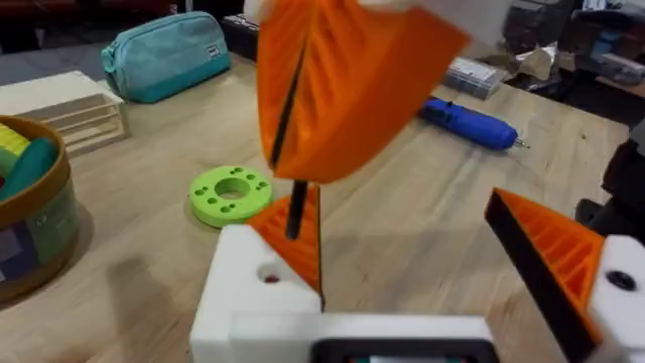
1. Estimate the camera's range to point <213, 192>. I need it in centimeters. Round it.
39 cm from the camera.
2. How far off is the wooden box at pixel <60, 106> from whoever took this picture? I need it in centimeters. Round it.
It's 42 cm away.
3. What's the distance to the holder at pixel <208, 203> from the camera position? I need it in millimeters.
Approximately 384 mm.
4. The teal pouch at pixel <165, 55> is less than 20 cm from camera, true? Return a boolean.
False
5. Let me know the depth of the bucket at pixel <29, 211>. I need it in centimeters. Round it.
The bucket at pixel <29, 211> sits about 26 cm away.
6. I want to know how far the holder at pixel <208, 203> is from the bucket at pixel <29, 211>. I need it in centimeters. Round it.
Somewhere around 15 cm.
